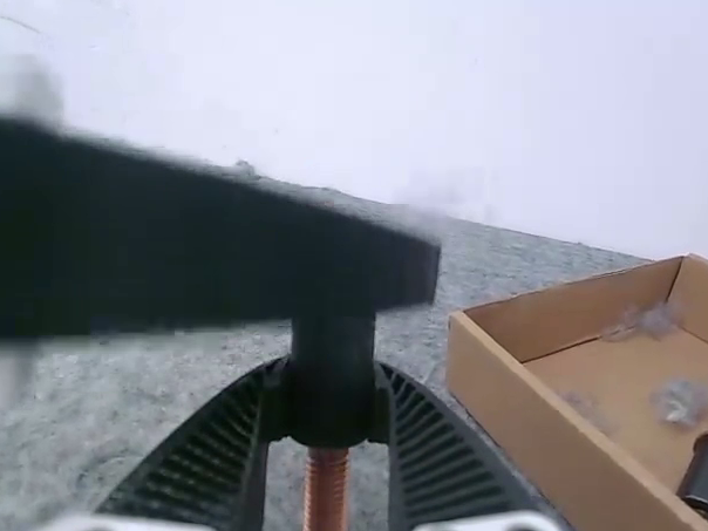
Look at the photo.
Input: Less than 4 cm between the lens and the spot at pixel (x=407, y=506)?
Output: No.
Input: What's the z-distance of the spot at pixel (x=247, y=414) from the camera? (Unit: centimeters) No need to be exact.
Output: 10 cm.
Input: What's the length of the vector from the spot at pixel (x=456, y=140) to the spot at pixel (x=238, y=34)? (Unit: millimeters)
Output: 218 mm.
